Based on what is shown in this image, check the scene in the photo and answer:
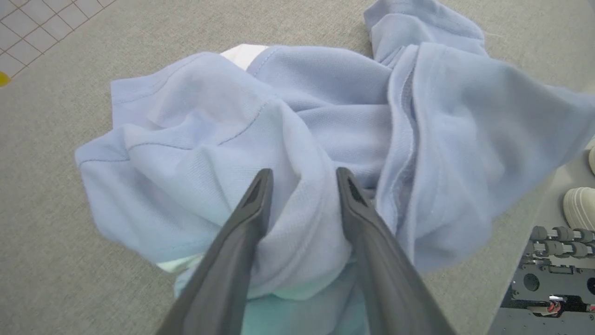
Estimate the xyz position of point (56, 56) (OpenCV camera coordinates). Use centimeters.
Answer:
(-23.1, -9.9, 20.4)

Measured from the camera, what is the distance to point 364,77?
161mm

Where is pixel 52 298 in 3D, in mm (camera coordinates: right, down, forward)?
(-149, 85, 127)

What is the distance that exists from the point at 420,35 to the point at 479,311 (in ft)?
0.684

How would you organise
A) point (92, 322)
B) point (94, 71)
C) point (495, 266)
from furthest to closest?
1. point (94, 71)
2. point (495, 266)
3. point (92, 322)

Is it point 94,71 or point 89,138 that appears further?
point 94,71

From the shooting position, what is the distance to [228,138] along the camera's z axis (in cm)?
14.2

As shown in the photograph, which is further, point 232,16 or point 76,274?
point 232,16

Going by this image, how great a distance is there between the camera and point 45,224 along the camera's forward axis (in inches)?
5.60

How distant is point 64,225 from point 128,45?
164 millimetres

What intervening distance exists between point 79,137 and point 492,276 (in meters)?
0.319

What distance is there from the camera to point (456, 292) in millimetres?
146

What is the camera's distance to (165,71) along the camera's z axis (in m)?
0.188

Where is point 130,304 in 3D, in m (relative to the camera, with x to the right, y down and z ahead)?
(-0.098, 0.086, 0.129)

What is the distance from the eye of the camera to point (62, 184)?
6.01 inches

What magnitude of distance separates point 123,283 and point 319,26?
9.85 inches

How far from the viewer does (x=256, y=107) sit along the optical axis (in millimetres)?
136

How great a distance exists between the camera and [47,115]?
0.176m

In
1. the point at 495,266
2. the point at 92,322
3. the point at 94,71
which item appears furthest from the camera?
the point at 94,71

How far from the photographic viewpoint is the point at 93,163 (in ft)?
0.454

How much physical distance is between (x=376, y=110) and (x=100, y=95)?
0.219 meters

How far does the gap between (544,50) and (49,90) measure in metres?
0.473
